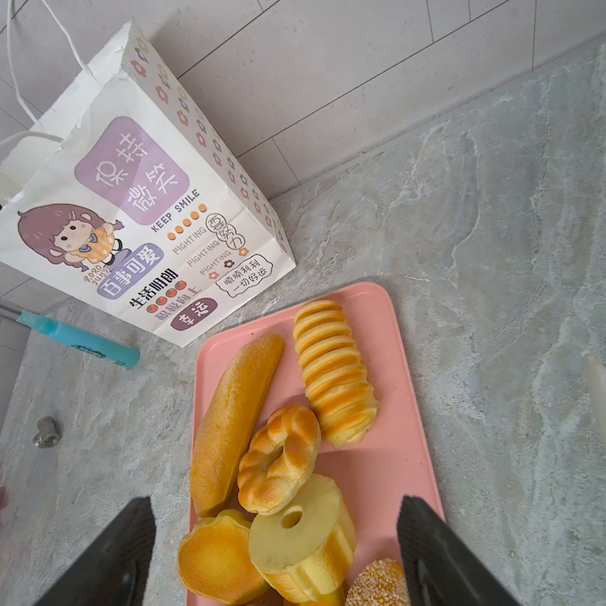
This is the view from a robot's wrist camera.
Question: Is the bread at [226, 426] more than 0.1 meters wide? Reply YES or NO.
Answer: NO

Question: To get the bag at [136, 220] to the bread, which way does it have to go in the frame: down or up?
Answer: Down

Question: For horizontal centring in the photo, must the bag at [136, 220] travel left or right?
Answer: Right

